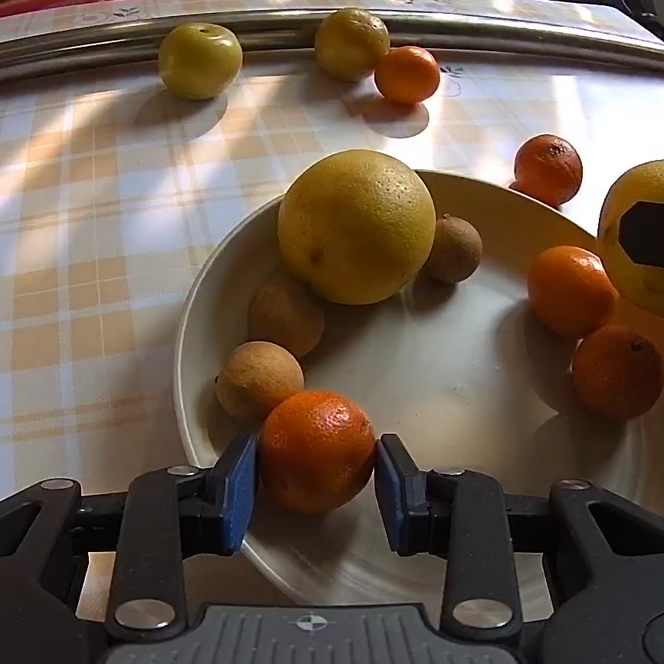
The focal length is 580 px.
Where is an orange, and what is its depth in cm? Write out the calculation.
Pixel: (317, 439)
Opposite edges: (316, 390), (316, 513)
Size in pixels = 513 − 390 = 123 px
True size ≈ 3.1 cm
Depth = focal length × true size ÷ size in pixels = 580 × 3.1 ÷ 123 = 14.6 cm
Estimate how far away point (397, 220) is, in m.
0.187
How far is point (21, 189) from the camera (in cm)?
24.8
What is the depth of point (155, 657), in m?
0.052
